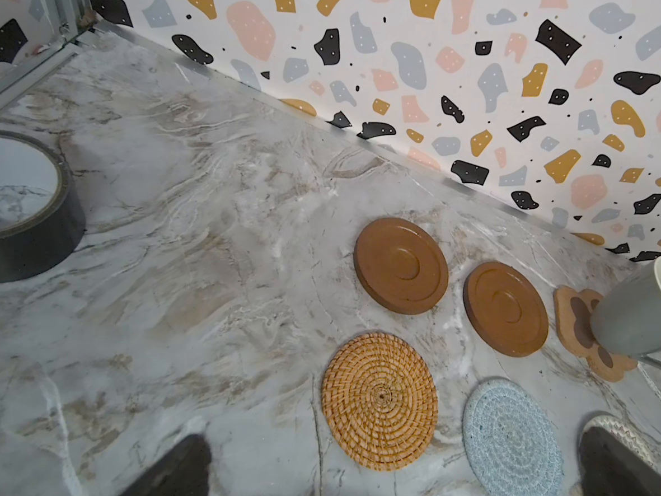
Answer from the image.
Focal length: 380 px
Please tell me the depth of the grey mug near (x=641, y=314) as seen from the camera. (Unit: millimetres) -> Around 343 mm.
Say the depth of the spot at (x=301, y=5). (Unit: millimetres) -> Somewhere near 433 mm.
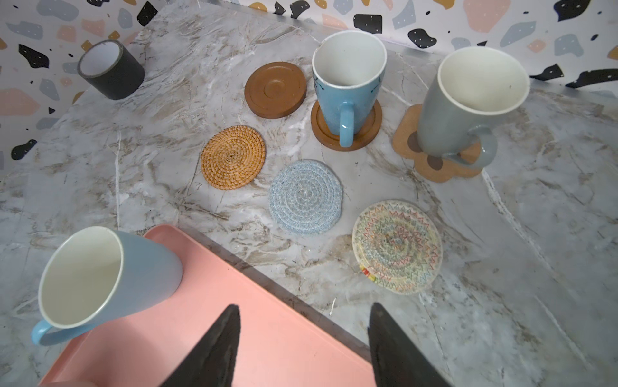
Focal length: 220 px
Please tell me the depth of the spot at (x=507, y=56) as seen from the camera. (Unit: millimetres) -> Around 216 mm.
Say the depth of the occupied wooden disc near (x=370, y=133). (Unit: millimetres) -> Somewhere near 319 mm.
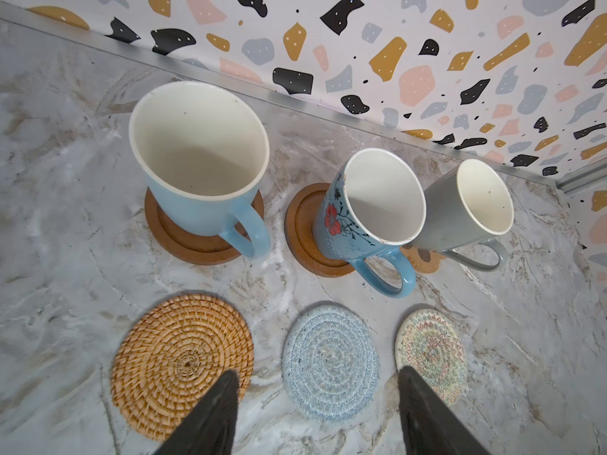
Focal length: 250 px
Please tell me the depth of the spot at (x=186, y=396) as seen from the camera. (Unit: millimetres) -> Around 210 mm.
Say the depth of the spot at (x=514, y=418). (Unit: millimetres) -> Somewhere near 309 mm.
